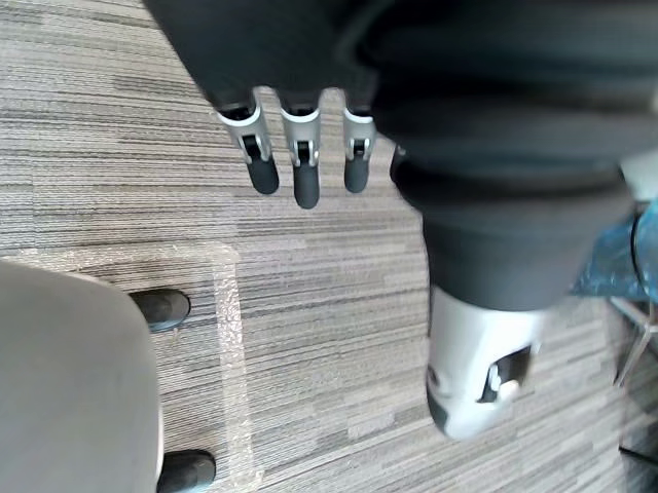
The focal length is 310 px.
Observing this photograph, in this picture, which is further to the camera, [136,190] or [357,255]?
[357,255]

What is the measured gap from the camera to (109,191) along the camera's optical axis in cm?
49.4

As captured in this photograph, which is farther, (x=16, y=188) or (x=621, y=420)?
(x=621, y=420)

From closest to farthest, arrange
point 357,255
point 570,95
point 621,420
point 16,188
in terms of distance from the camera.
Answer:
point 570,95
point 16,188
point 357,255
point 621,420

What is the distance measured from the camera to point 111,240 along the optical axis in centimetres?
48.8

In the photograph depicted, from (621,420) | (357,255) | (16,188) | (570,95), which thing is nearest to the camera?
(570,95)

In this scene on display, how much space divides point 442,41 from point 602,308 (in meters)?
1.432

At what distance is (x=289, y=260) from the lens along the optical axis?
2.002 ft

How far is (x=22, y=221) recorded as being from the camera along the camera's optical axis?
44.3 cm

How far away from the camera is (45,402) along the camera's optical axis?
0.160 metres

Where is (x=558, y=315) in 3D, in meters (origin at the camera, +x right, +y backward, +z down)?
(0.697, -0.983, 0.192)

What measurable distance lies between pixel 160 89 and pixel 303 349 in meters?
0.537

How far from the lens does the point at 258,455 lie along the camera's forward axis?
1.781ft

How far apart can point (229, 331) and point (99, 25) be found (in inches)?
22.11

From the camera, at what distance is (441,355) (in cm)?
6.7

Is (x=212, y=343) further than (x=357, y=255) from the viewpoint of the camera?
No

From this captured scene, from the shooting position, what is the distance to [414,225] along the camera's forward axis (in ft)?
2.503

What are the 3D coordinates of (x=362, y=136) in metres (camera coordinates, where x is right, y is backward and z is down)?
(0.011, -0.146, -0.056)

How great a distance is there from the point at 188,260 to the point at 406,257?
0.468 meters

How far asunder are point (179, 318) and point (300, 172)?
0.445m

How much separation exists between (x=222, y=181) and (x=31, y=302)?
0.427 m

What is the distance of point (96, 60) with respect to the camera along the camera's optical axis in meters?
0.506

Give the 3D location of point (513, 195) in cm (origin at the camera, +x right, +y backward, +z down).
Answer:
(2.5, -4.5, -0.9)
